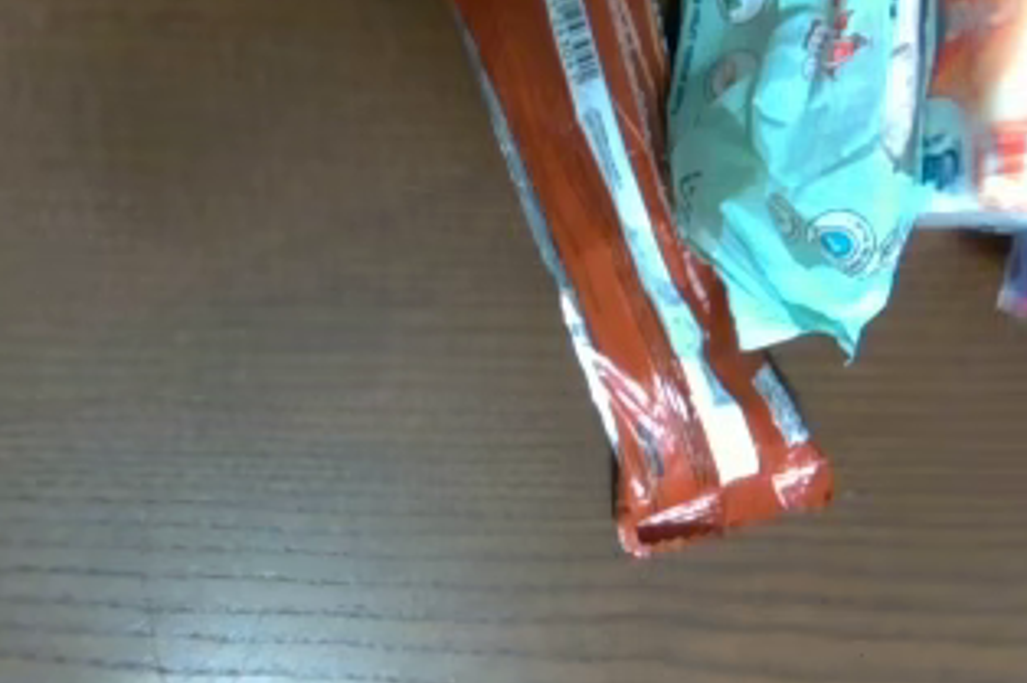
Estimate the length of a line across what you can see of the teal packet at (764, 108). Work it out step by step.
True span ≈ 4.9 cm
Opposite edges: (668, 105), (920, 115)
Apparent span = √((920 - 668)² + (115 - 105)²) = 252 px
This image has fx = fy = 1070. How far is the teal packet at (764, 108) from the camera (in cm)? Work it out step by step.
Depth = focal length · true span / apparent span = 1070 · 4.9 / 252 = 20.8 cm
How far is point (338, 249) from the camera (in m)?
0.247
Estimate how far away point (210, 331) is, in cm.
24.7
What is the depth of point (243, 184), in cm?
24.2
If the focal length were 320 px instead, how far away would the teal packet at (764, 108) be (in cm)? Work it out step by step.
Depth = focal length · true span / apparent span = 320 · 4.9 / 252 = 6.2 cm
